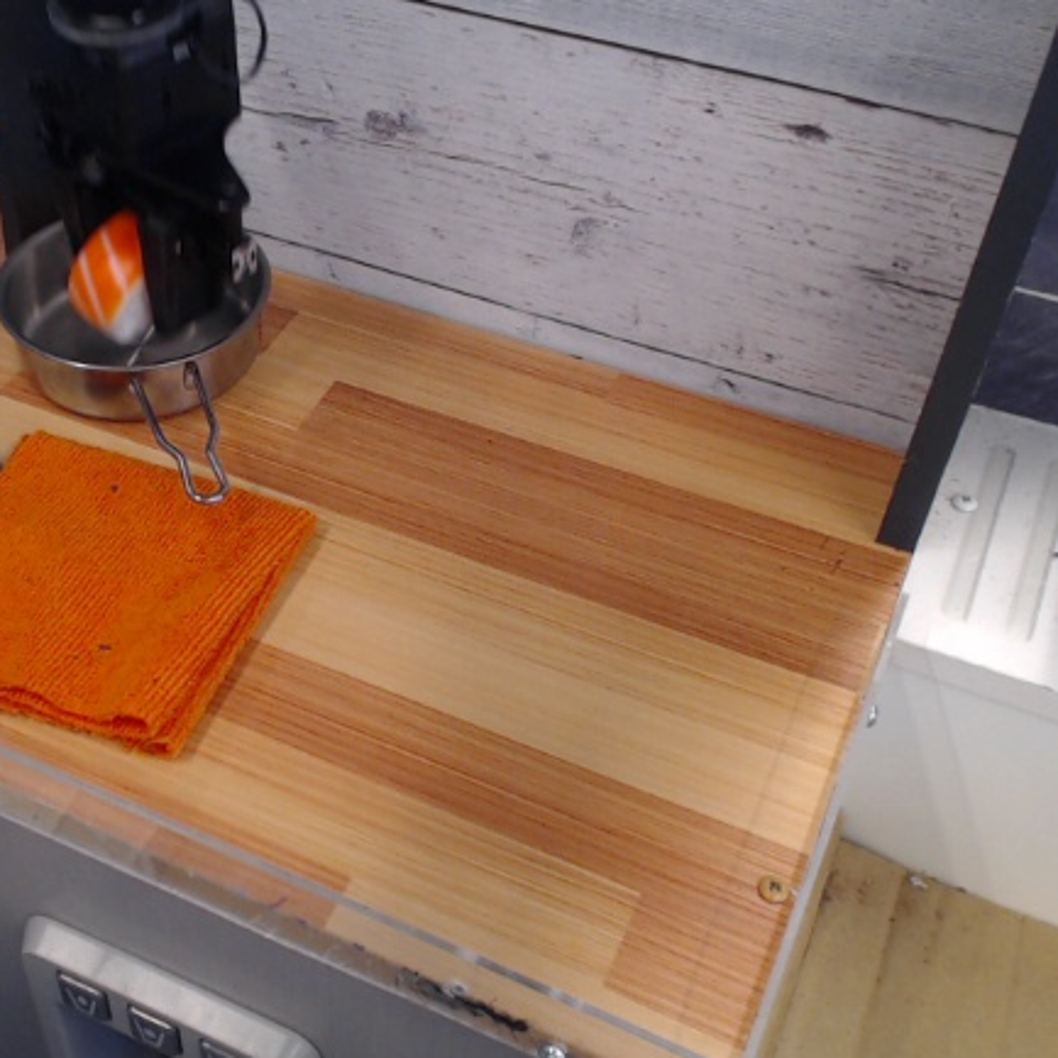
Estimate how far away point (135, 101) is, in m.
0.451
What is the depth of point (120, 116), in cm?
45.6
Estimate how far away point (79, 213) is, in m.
0.504
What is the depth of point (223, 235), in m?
0.466
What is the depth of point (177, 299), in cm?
49.0
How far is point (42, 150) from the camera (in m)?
0.517
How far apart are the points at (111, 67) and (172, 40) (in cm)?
2.0
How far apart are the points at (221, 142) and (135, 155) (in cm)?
2.9
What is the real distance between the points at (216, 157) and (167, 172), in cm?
1.7
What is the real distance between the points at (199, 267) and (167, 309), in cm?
1.9
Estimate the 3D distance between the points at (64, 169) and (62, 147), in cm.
0.9
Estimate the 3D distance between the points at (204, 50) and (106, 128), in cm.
3.9
